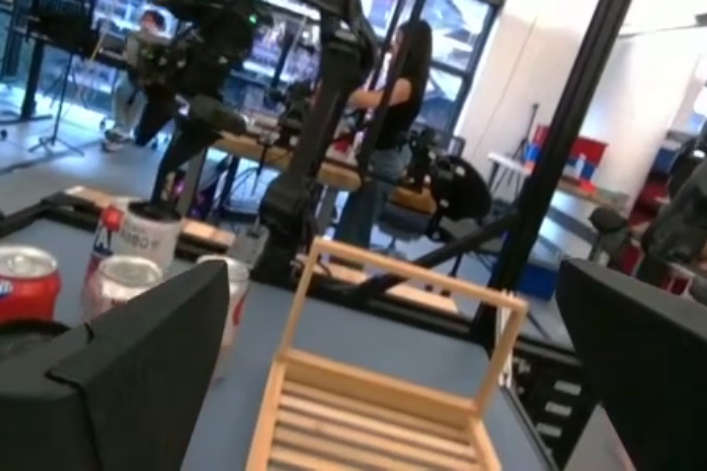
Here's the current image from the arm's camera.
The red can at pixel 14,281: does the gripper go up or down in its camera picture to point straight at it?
down
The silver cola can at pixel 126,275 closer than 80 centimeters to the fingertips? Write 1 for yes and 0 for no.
1
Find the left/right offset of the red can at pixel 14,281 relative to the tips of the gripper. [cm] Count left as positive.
25.6
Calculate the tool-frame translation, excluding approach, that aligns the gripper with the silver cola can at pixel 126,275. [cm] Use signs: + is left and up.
(20.1, -16.0)
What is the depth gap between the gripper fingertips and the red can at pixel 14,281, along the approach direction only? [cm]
23.0
